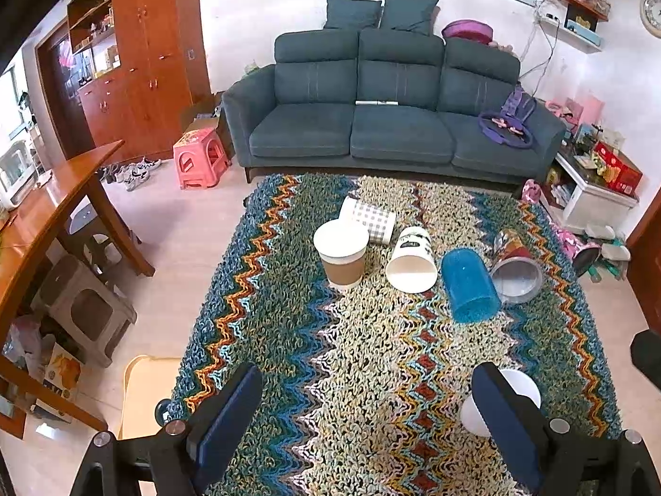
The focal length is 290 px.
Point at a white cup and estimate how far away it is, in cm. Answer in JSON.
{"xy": [411, 270], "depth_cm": 41.1}
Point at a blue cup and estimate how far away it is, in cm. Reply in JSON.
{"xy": [470, 287], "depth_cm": 37.1}
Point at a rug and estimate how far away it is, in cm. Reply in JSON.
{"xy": [356, 452], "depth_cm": 29.2}
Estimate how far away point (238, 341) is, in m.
0.365
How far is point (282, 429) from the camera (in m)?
0.302
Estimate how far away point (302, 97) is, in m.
1.680
